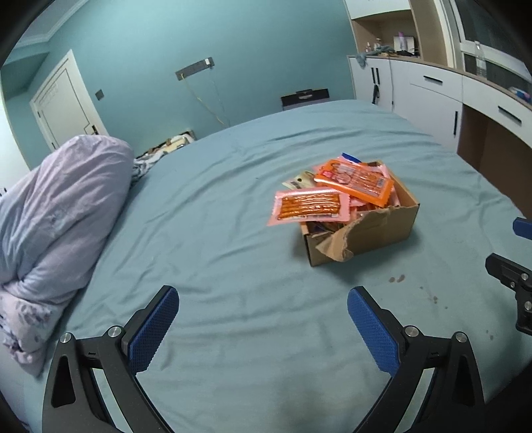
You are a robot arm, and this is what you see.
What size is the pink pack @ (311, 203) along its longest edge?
11.1cm or so.
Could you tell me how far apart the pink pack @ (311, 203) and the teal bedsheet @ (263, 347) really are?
approx 20.8cm
